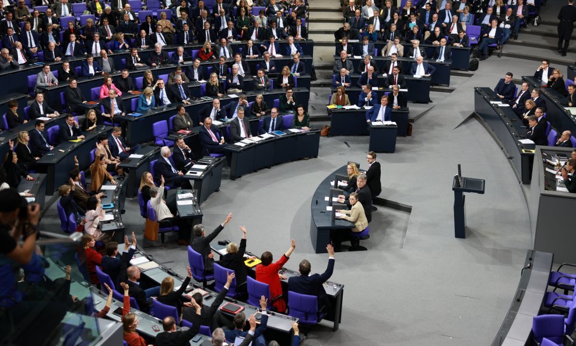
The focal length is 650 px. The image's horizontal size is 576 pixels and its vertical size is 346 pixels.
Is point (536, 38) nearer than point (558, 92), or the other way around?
point (558, 92)

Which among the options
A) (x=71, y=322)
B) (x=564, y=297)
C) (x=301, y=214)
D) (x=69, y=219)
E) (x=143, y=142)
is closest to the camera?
(x=71, y=322)

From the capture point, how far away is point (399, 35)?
21.6 meters

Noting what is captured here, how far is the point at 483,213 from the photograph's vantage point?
12883 mm

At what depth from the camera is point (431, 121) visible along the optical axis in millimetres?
18359

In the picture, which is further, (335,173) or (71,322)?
(335,173)

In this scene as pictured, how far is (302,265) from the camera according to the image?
9.04 meters

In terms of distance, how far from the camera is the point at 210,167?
13.8 metres

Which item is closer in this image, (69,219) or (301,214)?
(69,219)

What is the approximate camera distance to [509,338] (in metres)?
8.17

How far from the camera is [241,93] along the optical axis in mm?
17594

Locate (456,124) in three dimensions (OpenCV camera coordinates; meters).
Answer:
(4.70, -1.35, 18.02)

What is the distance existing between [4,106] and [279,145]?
248 inches

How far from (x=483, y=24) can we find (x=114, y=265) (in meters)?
17.3

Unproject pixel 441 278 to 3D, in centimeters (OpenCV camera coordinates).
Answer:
(256, 177, 1084)

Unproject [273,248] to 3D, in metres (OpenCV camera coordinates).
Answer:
(-0.26, 1.38, 11.85)

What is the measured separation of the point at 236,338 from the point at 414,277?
4.19 m

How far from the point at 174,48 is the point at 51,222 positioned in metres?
8.55

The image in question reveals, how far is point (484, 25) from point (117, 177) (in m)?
14.3

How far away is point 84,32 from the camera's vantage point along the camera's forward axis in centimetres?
1898

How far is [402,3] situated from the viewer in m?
23.7

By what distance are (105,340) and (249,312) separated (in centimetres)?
367

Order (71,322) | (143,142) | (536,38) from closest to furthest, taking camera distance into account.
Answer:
(71,322), (143,142), (536,38)
